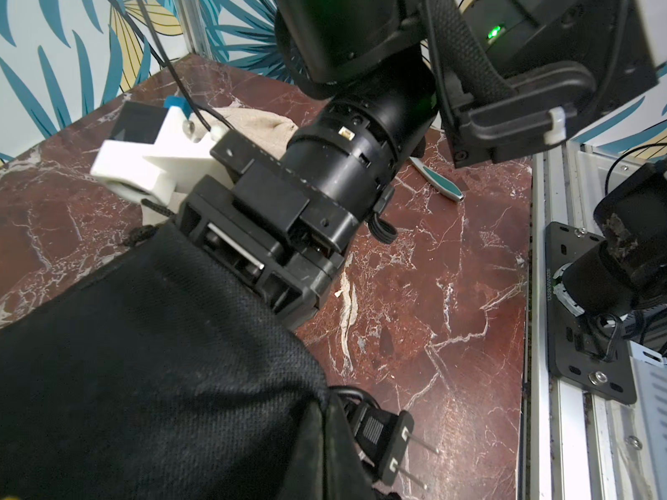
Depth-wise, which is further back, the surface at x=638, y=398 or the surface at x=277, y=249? The surface at x=638, y=398
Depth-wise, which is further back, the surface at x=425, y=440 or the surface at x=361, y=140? The surface at x=425, y=440
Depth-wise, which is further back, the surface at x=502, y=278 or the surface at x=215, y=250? The surface at x=502, y=278
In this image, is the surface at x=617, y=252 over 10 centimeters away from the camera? Yes
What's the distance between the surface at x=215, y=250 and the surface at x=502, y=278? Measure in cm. 34.2 centimeters
